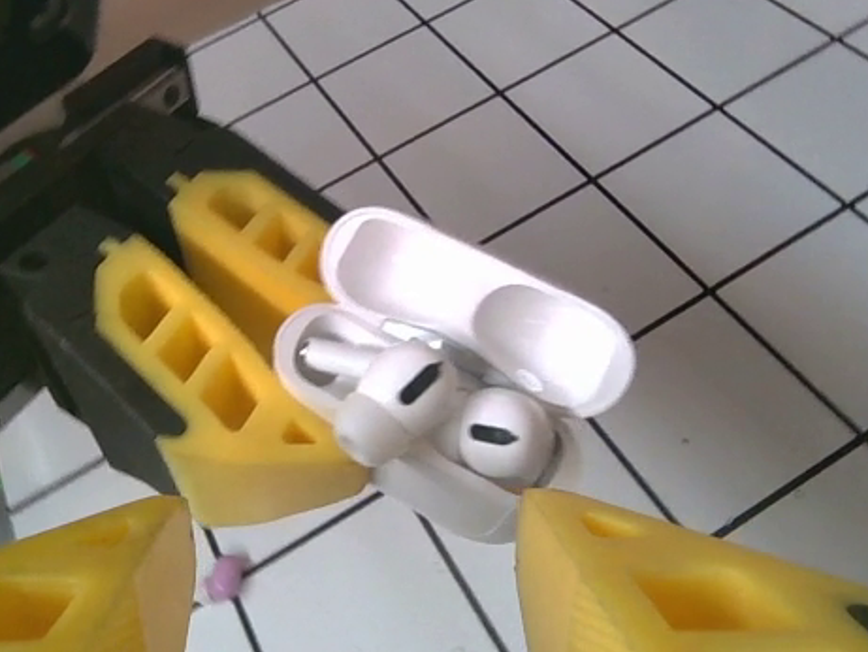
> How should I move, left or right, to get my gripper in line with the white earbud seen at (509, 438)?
right
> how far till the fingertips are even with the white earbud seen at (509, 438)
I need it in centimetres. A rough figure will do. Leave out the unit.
3
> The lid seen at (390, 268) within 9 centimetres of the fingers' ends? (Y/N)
Y
